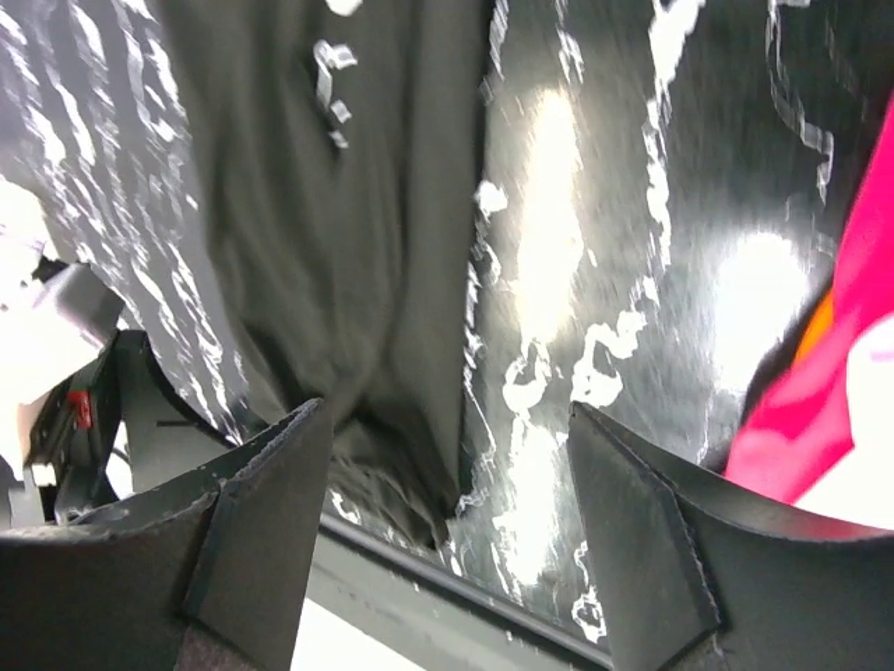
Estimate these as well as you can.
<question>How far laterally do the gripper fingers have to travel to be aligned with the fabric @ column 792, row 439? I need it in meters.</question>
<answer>Right by 0.121 m</answer>
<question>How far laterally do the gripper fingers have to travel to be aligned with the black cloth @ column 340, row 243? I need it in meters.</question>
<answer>Left by 0.060 m</answer>
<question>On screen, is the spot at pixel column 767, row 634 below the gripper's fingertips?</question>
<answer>Yes</answer>
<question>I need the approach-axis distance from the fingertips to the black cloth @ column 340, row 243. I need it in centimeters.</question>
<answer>15.8 cm</answer>
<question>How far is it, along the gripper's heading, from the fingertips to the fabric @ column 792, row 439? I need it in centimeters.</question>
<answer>1.4 cm</answer>
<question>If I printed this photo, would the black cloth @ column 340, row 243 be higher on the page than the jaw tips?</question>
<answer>Yes</answer>
